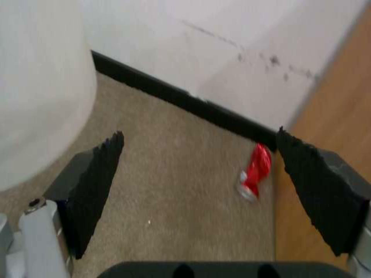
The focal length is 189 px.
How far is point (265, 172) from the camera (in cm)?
48.0
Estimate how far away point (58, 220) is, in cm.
6.8
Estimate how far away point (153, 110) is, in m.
0.582
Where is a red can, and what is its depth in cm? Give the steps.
Pixel: (255, 174)
Edges: (246, 168), (266, 177)
Size in pixels = sqrt((266 - 246)^2 + (177 - 168)^2) = 22 px
Actual size: about 5.4 cm
Distance from the camera = focal length * actual size / size in pixels = 189 * 5.4 / 22 = 46.4 cm
